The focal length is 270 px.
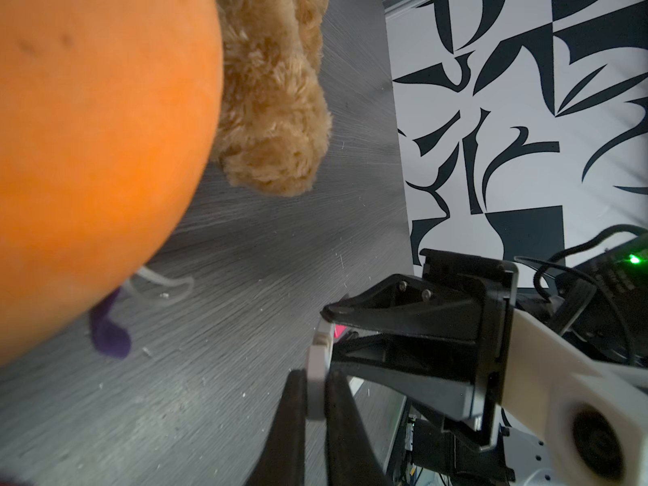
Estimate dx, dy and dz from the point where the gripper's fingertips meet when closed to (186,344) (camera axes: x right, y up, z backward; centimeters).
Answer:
(-6.8, -0.2, -4.4)

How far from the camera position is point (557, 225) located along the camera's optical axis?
1.931ft

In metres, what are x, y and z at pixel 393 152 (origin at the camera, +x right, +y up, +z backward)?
(0.144, 0.179, -0.575)

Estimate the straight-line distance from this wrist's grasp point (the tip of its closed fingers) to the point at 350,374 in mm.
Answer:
49

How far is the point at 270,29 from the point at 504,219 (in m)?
0.670

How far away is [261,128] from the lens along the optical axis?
11.4cm

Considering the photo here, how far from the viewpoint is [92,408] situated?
0.104 metres

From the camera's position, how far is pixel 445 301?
0.485ft

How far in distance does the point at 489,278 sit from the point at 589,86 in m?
0.626

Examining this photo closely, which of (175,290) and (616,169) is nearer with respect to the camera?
(175,290)

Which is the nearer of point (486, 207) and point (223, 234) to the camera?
point (223, 234)

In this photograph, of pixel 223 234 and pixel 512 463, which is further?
pixel 512 463

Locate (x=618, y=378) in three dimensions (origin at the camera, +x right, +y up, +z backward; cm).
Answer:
(10.4, -4.5, -10.2)

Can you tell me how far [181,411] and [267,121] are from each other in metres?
0.139

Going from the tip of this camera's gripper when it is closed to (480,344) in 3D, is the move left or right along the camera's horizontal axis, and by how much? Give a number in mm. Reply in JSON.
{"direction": "right", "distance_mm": 86}

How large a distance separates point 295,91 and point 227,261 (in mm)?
102

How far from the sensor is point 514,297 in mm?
157

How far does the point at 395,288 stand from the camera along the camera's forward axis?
185mm

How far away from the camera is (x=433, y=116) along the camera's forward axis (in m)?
0.652

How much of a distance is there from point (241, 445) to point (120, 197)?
0.590 ft

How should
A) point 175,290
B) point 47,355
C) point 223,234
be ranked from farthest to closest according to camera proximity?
point 223,234 > point 175,290 > point 47,355

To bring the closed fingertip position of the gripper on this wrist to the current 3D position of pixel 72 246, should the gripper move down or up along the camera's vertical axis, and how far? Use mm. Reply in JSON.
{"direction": "up", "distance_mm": 47}

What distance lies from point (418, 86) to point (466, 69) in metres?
0.101

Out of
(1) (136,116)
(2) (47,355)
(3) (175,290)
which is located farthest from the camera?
(3) (175,290)

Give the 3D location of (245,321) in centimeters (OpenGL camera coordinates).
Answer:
(-5.2, -4.8, -17.8)

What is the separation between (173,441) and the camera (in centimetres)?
13.3

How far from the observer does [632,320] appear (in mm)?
164
